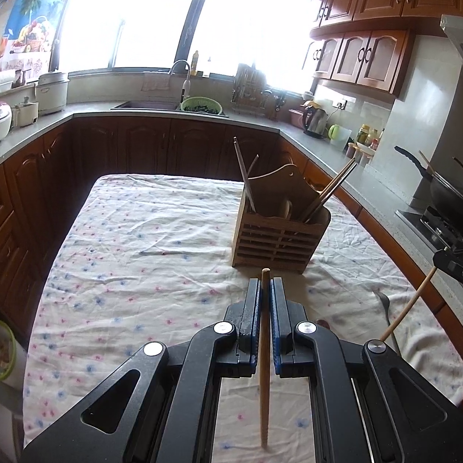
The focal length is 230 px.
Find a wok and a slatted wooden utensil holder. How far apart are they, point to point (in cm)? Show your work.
Wok: at (454, 204), depth ≈ 55.3 cm
Slatted wooden utensil holder: at (266, 239), depth ≈ 38.0 cm
Offset across the image ≈ 63.9 cm
Depth offset = 55.3 - 38.0 = 17.3 cm
Straight-line distance = sqrt(offset across the image^2 + depth offset^2) = sqrt(63.9^2 + 17.3^2) = 66.2 cm
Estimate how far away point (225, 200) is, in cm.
58.8
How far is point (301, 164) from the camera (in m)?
1.194
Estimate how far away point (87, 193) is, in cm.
128.2
